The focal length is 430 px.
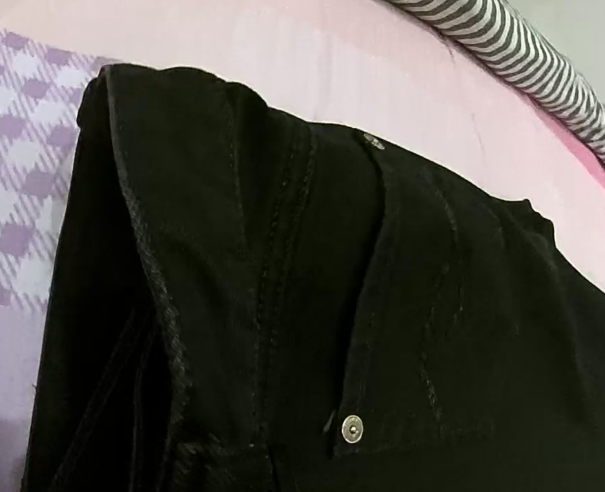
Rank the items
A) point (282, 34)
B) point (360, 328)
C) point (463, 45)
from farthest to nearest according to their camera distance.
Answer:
point (463, 45) > point (282, 34) > point (360, 328)

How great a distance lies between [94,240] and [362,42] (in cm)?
27.0

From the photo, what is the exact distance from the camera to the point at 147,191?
10.2 centimetres

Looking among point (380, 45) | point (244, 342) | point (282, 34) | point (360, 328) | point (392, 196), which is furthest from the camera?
point (380, 45)

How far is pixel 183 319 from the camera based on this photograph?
0.09 metres

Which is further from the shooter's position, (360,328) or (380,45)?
(380,45)

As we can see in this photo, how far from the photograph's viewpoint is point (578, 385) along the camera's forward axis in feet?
0.77

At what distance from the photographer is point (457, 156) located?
11.89 inches

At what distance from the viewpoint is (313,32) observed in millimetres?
281

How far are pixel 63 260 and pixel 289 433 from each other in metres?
0.10

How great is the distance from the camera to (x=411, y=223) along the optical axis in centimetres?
18.9

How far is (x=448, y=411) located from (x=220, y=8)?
26.5 cm

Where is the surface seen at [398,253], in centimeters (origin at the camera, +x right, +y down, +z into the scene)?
(4.1, 0.2, 18.0)

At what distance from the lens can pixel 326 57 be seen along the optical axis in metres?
0.27

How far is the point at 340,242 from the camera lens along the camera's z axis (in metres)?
0.17

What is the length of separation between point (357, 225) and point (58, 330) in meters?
0.12

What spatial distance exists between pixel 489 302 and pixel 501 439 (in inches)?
2.76

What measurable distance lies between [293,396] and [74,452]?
0.249 feet

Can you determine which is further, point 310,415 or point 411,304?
point 411,304

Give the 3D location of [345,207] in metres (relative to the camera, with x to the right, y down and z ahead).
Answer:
(0.018, -0.016, 0.176)

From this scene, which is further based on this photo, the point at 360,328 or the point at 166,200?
the point at 360,328

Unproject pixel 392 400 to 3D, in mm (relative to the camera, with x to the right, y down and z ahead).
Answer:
(37, 59, 159)

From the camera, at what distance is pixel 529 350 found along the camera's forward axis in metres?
0.22
